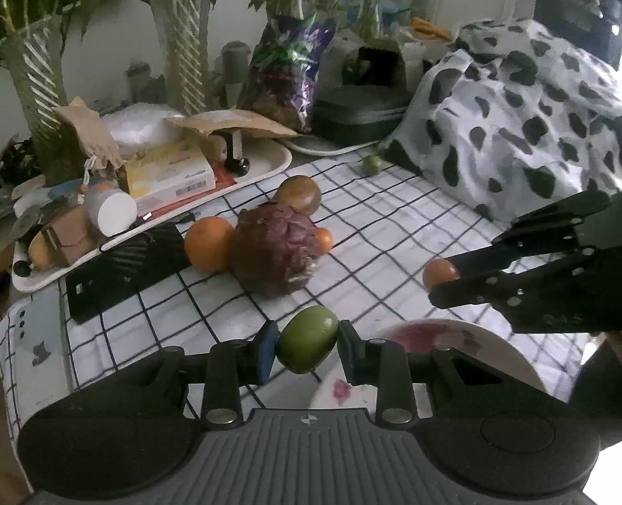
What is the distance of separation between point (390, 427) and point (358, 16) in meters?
0.786

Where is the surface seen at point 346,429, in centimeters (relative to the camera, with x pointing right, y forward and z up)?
(0.8, 5.5, -3.8)

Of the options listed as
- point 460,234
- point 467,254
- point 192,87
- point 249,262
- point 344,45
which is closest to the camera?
point 467,254

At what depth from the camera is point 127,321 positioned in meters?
0.231

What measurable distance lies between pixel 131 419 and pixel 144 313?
8.69 inches

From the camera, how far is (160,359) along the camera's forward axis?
0.085 m

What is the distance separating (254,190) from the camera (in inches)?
14.53

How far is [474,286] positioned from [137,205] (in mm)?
346

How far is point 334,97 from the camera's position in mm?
445

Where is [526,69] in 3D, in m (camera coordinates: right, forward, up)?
(0.473, 0.426, 0.406)

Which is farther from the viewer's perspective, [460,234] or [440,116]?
[440,116]

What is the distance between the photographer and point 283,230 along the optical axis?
224 millimetres

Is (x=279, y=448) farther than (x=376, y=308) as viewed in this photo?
No

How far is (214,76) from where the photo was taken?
677 mm

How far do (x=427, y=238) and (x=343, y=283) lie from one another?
0.409 ft

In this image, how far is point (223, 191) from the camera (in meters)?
0.344

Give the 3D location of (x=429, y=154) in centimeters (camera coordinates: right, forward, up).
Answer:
(18.3, 41.6, 15.3)

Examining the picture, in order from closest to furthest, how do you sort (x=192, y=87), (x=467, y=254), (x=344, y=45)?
(x=467, y=254) < (x=192, y=87) < (x=344, y=45)

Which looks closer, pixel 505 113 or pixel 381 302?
pixel 381 302

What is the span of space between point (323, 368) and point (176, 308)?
0.463 feet

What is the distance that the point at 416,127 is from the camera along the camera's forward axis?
0.424 meters

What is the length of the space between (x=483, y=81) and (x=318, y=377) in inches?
22.09

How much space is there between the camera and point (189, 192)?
343 millimetres
